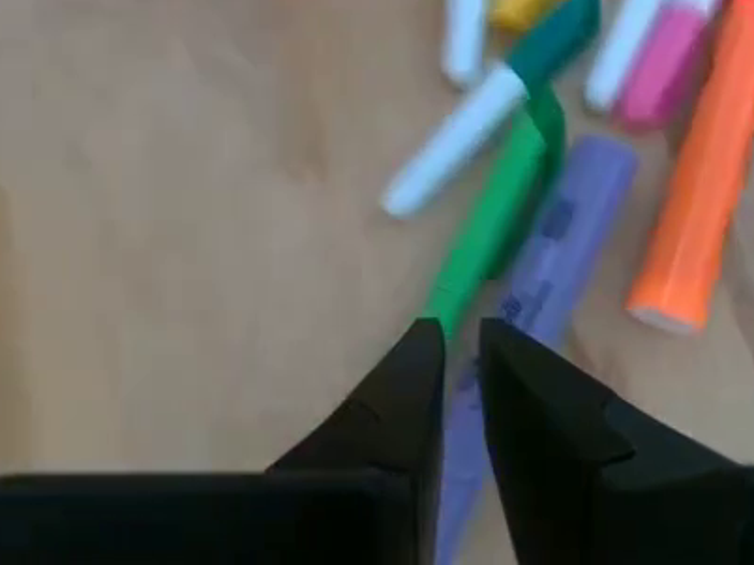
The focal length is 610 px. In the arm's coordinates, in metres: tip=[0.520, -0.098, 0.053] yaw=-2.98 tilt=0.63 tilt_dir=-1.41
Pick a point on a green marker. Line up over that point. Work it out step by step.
Green marker: pixel (499, 214)
Where the gripper would land: (437, 361)
Error right in the image ~ 0.017 m
Error up in the image ~ 0.037 m
Image right, in the arm's axes = (cos(yaw), sin(yaw)) = (cos(-2.98), sin(-2.98)) = (-0.987, -0.161)
Image up, in the arm's axes = (-sin(yaw), cos(yaw)) = (0.161, -0.987)
Move = error right * image right + error up * image up = 0.017 * (-0.987, -0.161) + 0.037 * (0.161, -0.987) = (-0.011, -0.039) m
Target = tip + move = (0.520, -0.098) + (-0.011, -0.039) = (0.509, -0.137) m
Length of the move = sqrt((-0.011)**2 + (-0.039)**2) = 0.041 m
Already lined up (within 0.02 m)? 0.041 >= 0.02, so no
